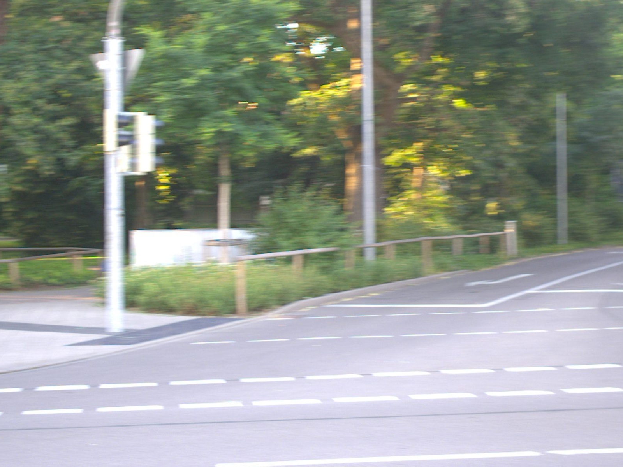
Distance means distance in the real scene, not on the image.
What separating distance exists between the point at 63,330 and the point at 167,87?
577 cm

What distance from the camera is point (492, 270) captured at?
3467cm

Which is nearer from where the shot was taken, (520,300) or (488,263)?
(520,300)

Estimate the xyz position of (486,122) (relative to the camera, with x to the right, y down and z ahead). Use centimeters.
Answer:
(503, -318, 3829)

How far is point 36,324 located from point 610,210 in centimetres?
4183

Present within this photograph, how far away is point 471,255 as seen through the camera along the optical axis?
3655cm

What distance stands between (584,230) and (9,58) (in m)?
28.0

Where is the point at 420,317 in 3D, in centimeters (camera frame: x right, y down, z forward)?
(176, 134, 2143)

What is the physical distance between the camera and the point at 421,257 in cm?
3084

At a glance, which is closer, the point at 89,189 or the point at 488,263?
the point at 488,263

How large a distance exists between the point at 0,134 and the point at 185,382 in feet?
65.8

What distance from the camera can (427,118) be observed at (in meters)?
40.6

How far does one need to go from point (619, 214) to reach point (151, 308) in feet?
129

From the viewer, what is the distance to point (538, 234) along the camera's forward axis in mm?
47149

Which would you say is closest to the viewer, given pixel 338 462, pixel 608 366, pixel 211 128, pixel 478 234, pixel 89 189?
pixel 338 462

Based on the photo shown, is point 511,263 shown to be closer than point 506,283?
No

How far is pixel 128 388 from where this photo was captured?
44.9 feet

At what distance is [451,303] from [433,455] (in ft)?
49.8

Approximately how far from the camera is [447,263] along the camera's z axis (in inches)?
1273

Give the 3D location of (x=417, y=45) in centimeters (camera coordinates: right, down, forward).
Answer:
(297, -524, 3741)

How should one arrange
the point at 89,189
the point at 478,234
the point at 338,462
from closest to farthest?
the point at 338,462, the point at 478,234, the point at 89,189

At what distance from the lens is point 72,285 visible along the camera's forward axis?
32.1m

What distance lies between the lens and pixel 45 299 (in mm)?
27366
